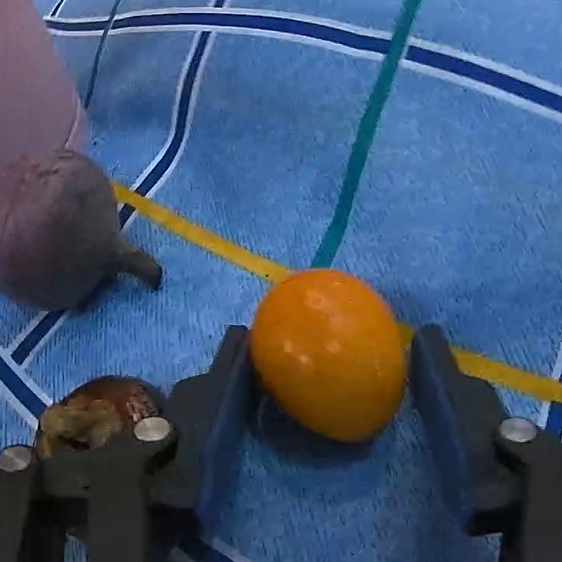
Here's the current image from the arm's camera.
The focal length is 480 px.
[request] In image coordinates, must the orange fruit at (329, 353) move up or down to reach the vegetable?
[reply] up
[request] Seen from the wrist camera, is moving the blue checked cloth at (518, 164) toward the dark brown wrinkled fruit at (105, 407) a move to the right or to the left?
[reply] left
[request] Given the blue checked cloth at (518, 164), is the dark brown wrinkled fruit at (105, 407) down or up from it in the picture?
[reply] down
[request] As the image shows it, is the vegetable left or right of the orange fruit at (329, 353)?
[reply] left
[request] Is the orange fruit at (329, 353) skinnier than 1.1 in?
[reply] no
